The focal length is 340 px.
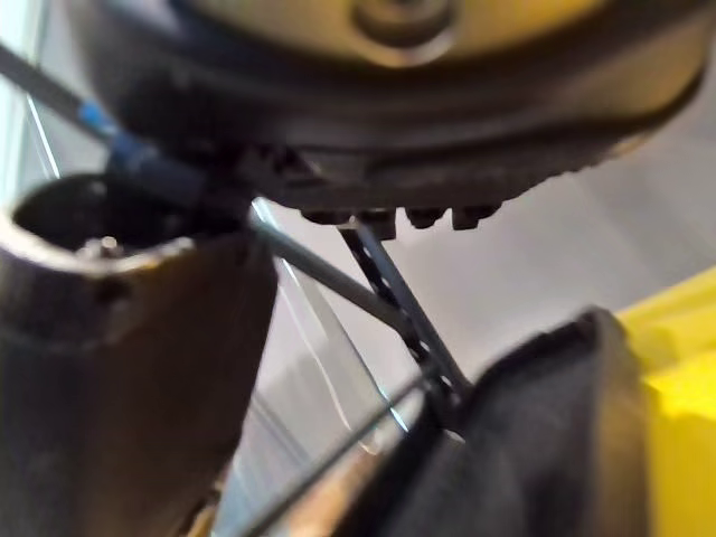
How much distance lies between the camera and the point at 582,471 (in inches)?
4.71

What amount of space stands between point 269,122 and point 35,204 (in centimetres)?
3.2

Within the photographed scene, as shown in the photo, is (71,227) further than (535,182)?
No

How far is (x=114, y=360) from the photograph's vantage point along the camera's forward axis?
0.139ft

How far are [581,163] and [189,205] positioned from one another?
68mm

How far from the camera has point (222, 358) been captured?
0.058 metres

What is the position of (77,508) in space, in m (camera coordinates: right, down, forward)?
(-0.039, 0.032, 0.045)

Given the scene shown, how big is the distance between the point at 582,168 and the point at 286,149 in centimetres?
5.4

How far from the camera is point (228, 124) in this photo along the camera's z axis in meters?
0.050

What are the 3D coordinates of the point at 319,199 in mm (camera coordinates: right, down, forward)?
(-9, -15, 69)

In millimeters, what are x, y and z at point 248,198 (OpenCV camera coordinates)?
(-21, -14, 61)

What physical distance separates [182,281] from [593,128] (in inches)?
2.66

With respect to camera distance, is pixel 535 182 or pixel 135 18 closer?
pixel 135 18

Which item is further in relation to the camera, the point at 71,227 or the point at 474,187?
the point at 474,187

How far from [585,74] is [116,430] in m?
0.080

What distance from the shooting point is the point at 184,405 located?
0.054m

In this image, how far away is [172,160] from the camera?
0.175 feet

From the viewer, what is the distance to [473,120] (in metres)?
0.051

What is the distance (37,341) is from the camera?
1.54 inches

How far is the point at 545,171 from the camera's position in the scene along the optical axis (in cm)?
6.4
